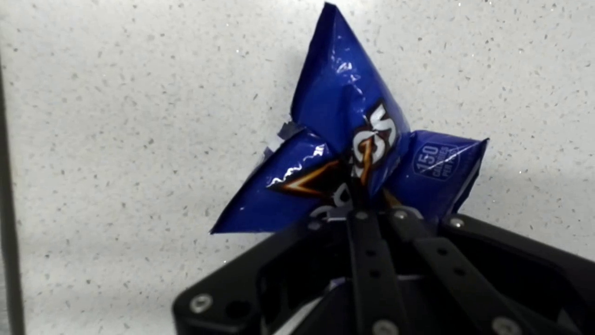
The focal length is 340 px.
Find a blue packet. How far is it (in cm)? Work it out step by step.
Position in the image: (428, 185)
Edge pixels: (404, 156), (471, 186)
Size in pixels = sqrt((471 - 404)^2 + (186 - 156)^2) = 73 px
True size: about 3.3 cm
Distance from the camera = focal length * true size / size in pixels = 340 * 3.3 / 73 = 15.4 cm
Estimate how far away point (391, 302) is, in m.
0.076
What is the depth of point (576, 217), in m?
0.241
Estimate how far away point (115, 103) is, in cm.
18.7
